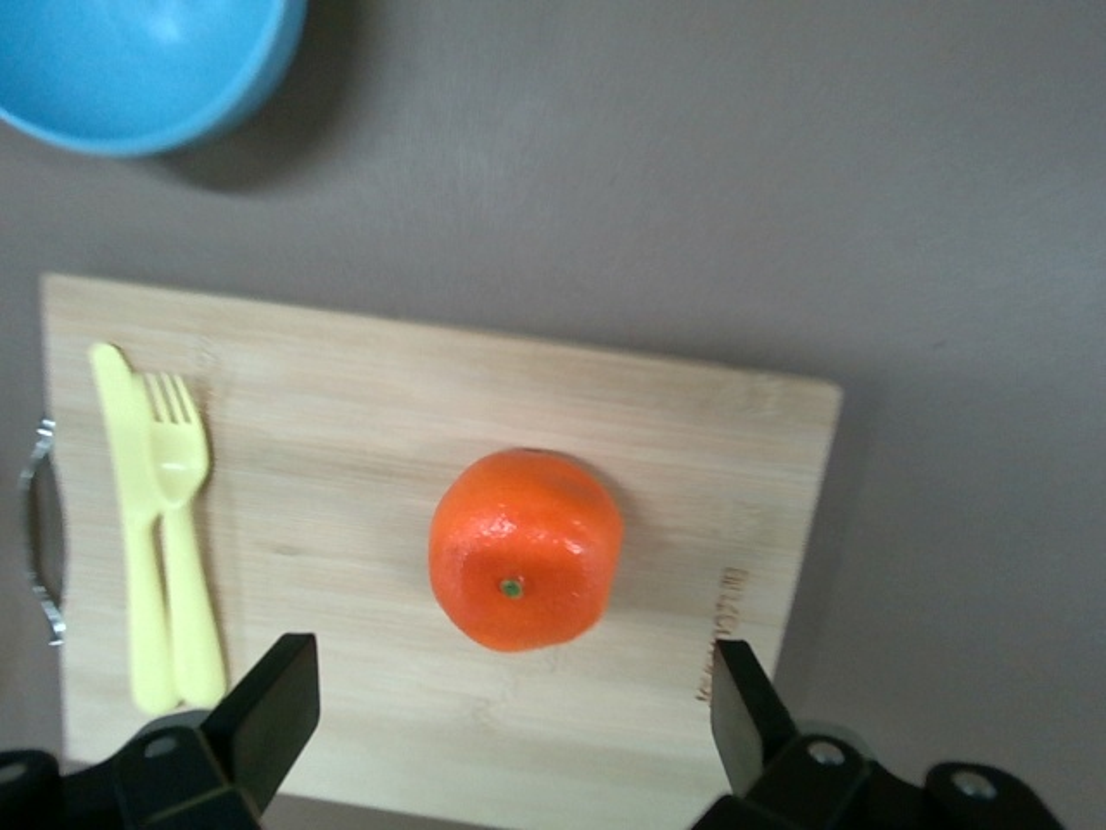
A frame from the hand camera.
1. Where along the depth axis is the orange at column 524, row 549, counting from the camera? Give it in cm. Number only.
23.2
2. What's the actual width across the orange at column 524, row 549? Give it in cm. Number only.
6.9
